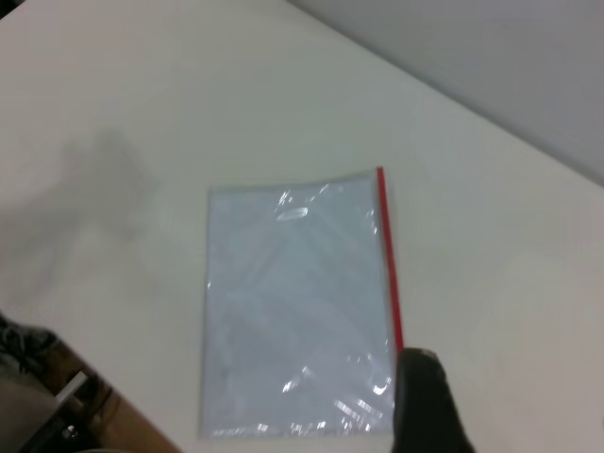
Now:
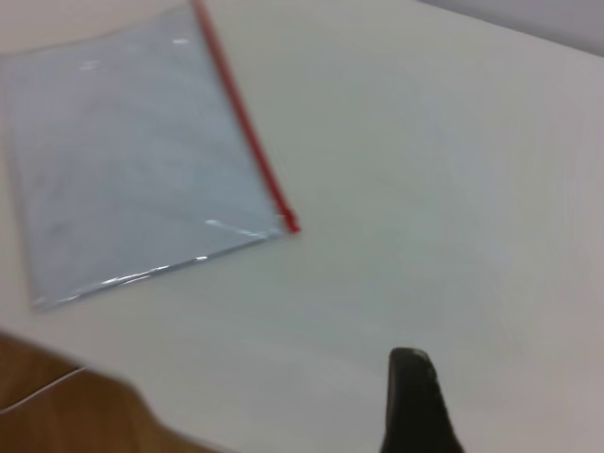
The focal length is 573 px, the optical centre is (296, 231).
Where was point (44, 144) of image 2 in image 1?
[232, 290]
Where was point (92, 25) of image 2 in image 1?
[294, 172]
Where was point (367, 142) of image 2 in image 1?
[507, 361]
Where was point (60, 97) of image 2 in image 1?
[253, 245]
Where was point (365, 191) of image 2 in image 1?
[489, 415]
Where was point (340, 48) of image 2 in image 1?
[512, 243]
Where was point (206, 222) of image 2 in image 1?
[338, 404]
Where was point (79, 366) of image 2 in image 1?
out of view
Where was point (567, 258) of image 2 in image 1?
out of view
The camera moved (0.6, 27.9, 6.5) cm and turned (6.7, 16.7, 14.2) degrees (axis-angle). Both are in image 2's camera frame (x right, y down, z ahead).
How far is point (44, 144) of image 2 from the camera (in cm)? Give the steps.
In image 1: (232, 290)
Lens distortion: small
With the camera's turn undone = (232, 290) rotated by (-6.7, -16.7, -14.2) degrees = (78, 403)
Shift in y = 403 - 144 = 259 px
Pixels from centre = 403 - 231 = 172 px
Depth = (focal length · move down - pixels from centre · move ahead) / shift = (573 · 27.9 - 172 · 6.5) / 259 = (15986.7 - 1118) / 259 = 14868.7 / 259 = 57.4 cm
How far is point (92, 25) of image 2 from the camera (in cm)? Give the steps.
In image 1: (294, 172)
Lens distortion: small
With the camera's turn undone = (294, 172) rotated by (-6.7, -16.7, -14.2) degrees = (117, 262)
Shift in y = 262 - 25 = 237 px
Pixels from centre = 262 - 231 = 31 px
Depth = (focal length · move down - pixels from centre · move ahead) / shift = (573 · 27.9 - 31 · 6.5) / 237 = (15986.7 - 201.5) / 237 = 15785.2 / 237 = 66.6 cm
